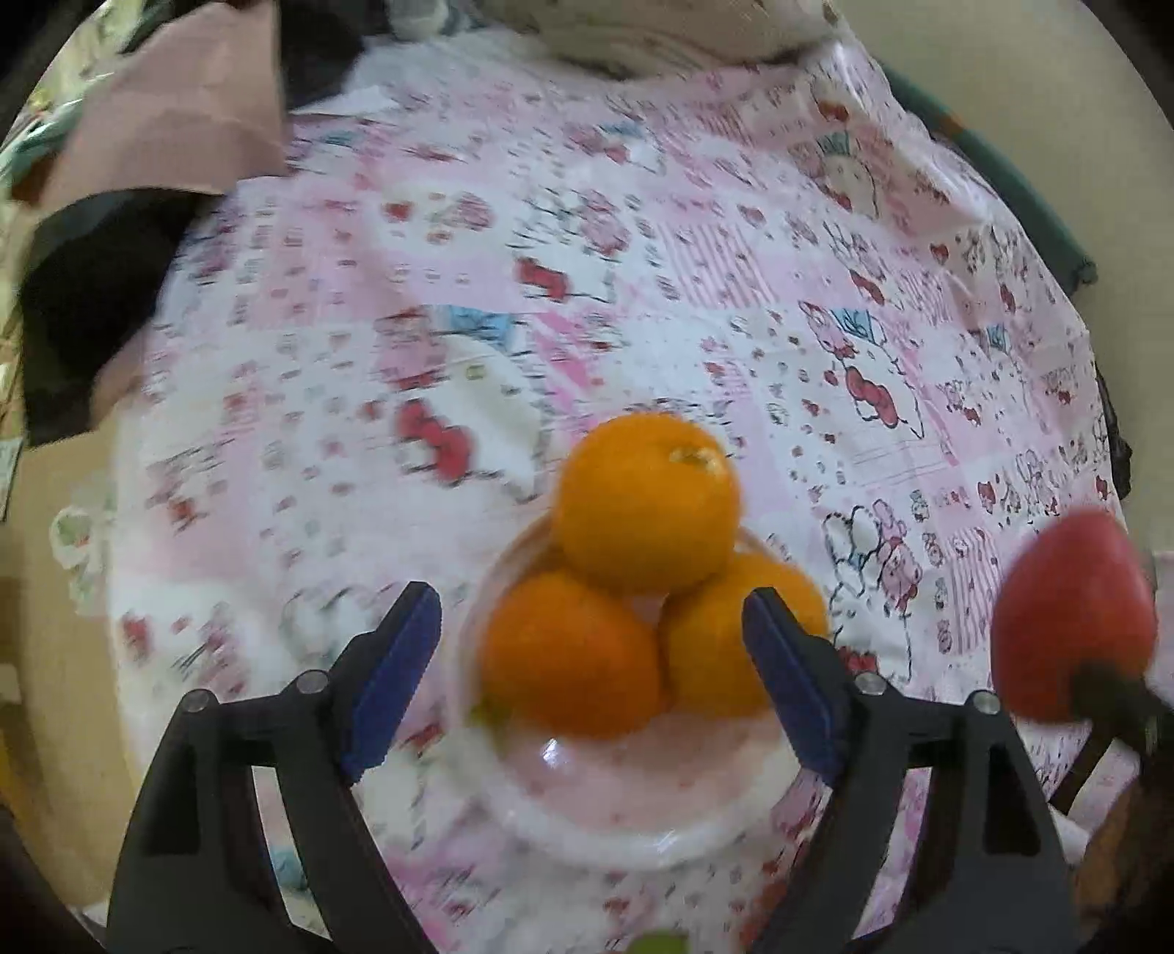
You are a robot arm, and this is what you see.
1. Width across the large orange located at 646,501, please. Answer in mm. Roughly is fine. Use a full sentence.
Measured across, the large orange located at 646,501 comes to 76 mm.
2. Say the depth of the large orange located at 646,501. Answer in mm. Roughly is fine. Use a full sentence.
The large orange located at 646,501 sits 166 mm from the camera.
